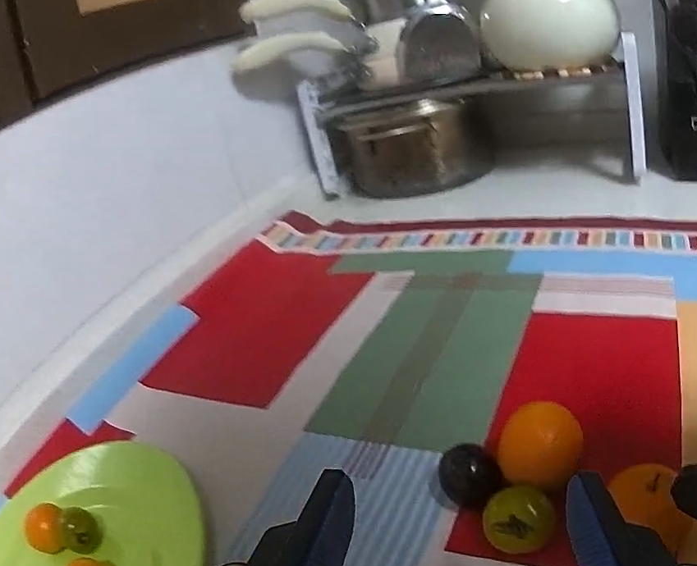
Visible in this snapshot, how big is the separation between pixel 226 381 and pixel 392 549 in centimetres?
20.1

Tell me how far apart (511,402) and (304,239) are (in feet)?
1.15

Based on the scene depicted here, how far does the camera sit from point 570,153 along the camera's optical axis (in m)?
0.62

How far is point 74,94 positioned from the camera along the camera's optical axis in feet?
1.45

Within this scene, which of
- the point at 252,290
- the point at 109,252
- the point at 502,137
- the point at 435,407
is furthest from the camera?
the point at 502,137

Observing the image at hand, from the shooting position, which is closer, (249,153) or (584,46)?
(584,46)

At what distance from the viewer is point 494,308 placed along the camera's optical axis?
1.121 ft

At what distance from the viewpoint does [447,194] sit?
22.87 inches

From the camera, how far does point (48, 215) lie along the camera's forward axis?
14.68 inches

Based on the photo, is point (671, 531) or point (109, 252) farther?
point (109, 252)

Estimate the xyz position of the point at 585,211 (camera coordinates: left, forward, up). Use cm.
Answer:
(-22.5, 44.7, 7.5)

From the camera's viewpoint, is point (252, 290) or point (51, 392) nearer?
point (51, 392)

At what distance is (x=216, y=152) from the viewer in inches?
21.13

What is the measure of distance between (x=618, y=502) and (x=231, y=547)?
18.5cm

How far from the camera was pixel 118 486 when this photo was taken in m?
0.28

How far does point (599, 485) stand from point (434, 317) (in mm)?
263

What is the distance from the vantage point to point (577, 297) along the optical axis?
0.32 metres

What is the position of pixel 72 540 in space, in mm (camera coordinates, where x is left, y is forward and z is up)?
(169, 233, -136)

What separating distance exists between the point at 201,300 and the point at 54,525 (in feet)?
0.87

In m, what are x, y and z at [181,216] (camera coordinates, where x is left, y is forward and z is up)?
(0.175, 0.501, 0.072)

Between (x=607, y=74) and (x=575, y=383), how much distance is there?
0.36 meters

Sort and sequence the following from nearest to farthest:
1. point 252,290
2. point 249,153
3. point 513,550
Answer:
point 513,550 → point 252,290 → point 249,153

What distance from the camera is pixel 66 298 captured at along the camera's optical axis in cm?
38.9
